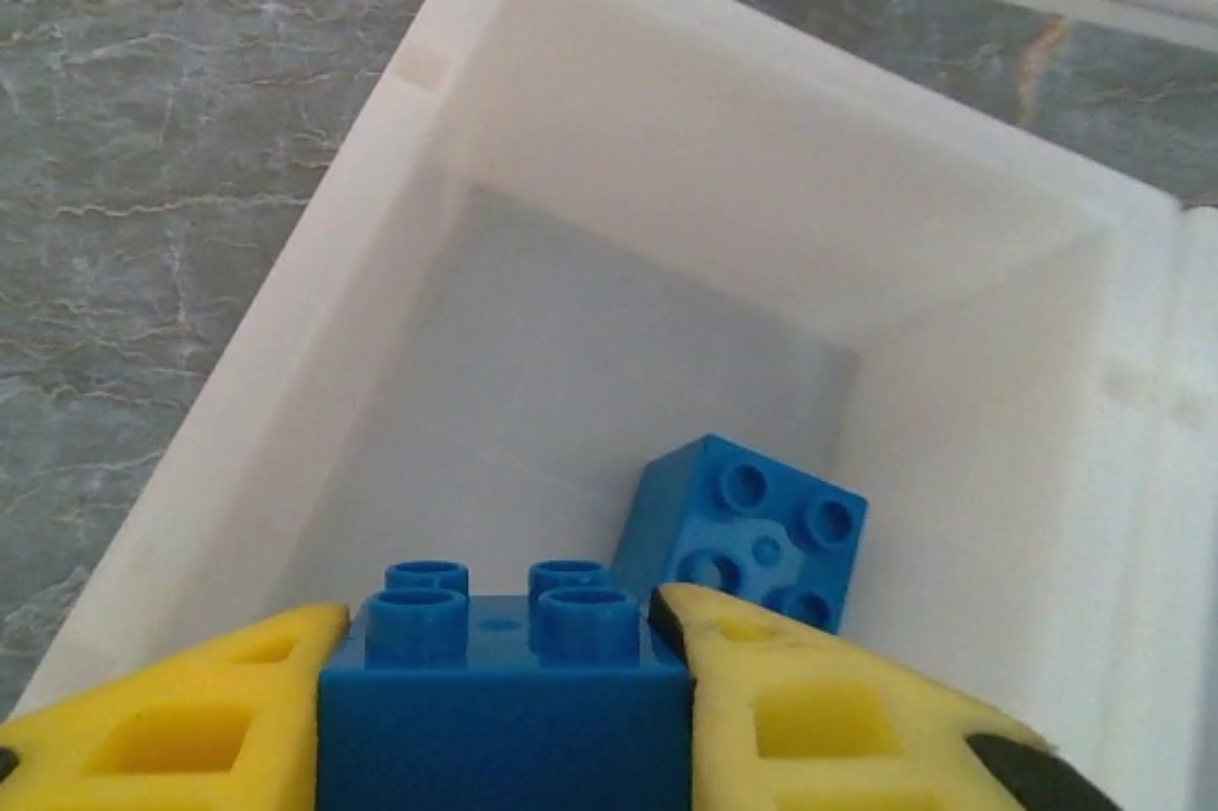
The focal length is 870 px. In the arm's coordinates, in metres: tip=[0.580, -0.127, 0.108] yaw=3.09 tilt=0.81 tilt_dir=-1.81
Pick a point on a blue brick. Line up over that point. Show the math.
Blue brick: at (504, 695)
Going straight down, the gripper lands at: (514, 640)
Error right in the picture ≈ -0.005 m
Error up in the picture ≈ -0.003 m
Picture right, in the arm's axes = (cos(yaw), sin(yaw)) = (cos(3.09), sin(3.09)) = (-0.999, 0.052)
Picture up, in the arm's axes = (-sin(yaw), cos(yaw)) = (-0.052, -0.999)
Move = error right * picture right + error up * picture up = -0.005 * (-0.999, 0.052) + (-0.003) * (-0.052, -0.999) = (0.005, 0.003) m
Goal = tip + move = (0.580, -0.127) + (0.005, 0.003) = (0.585, -0.124) m
Length of the move = sqrt(0.005^2 + 0.003^2) = 0.006 m
Already lined up (within 0.02 m)? 0.006 < 0.02, so yes
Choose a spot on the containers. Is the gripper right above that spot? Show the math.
Containers: at (388, 141)
Going straight down, the gripper lands at: (514, 640)
Error right in the picture ≈ -0.015 m
Error up in the picture ≈ 0.065 m
Picture right, in the arm's axes = (cos(yaw), sin(yaw)) = (cos(3.09), sin(3.09)) = (-0.999, 0.052)
Picture up, in the arm's axes = (-sin(yaw), cos(yaw)) = (-0.052, -0.999)
Move = error right * picture right + error up * picture up = -0.015 * (-0.999, 0.052) + 0.065 * (-0.052, -0.999) = (0.012, -0.066) m
Goal = tip + move = (0.580, -0.127) + (0.012, -0.066) = (0.592, -0.193) m
Length of the move = sqrt(0.012^2 + (-0.066)^2) = 0.067 m
Lined up (within 0.02 m)? 0.067 >= 0.02, so no
